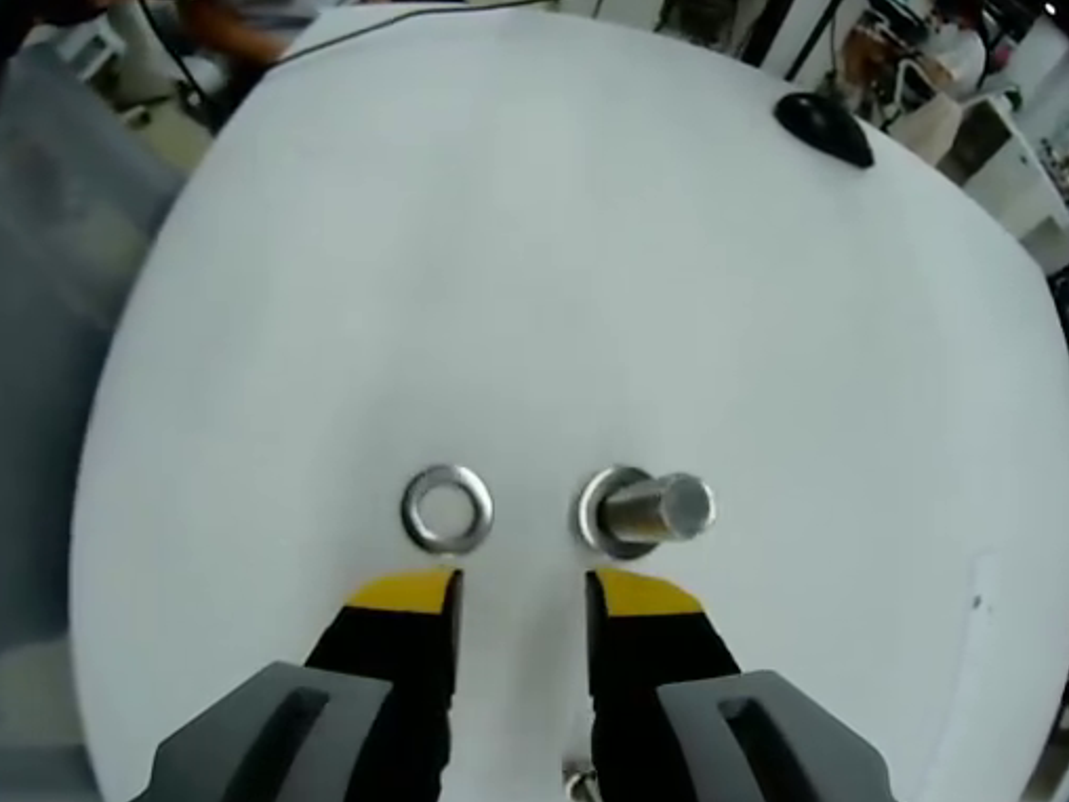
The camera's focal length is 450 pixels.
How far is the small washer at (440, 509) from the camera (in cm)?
17.3
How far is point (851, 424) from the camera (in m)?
0.190
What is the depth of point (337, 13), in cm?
29.7
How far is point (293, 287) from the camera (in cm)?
19.3
